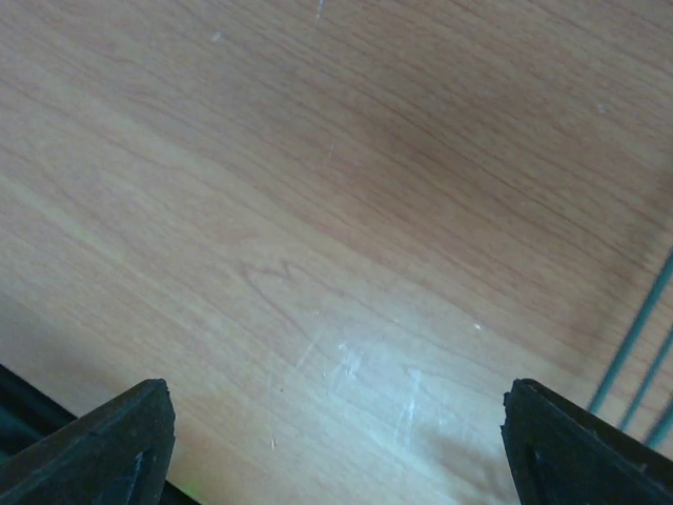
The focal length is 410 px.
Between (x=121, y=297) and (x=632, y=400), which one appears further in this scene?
(x=121, y=297)

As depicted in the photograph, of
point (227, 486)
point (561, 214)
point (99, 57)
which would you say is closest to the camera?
point (561, 214)

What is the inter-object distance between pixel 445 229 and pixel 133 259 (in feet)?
0.474

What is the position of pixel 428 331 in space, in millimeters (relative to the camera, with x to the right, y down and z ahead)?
(41, 34, 177)

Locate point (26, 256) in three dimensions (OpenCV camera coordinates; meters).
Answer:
(-0.154, 0.001, 0.205)

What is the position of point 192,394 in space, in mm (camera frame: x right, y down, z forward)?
(-69, 69, 201)

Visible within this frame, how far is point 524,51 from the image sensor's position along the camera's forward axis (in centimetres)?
15.5

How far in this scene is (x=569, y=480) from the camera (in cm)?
7.3

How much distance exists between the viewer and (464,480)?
0.185m

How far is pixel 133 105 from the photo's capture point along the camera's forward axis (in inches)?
7.23

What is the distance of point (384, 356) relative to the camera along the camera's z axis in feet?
0.597

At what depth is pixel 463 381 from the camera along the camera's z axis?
0.178 metres

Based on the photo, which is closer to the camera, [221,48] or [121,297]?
[221,48]

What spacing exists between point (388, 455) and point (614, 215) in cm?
14.0

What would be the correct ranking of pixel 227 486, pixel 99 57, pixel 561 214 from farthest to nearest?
pixel 227 486 > pixel 99 57 > pixel 561 214

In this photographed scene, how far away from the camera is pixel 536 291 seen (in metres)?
0.168

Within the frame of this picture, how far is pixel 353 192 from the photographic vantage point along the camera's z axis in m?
0.173

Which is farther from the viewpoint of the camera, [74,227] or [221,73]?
[74,227]

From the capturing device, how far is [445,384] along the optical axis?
0.179 meters

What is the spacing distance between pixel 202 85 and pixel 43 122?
0.270 feet

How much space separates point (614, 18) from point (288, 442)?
0.221 meters

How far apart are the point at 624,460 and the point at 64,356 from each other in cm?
23.6

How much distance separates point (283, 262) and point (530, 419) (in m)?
0.121
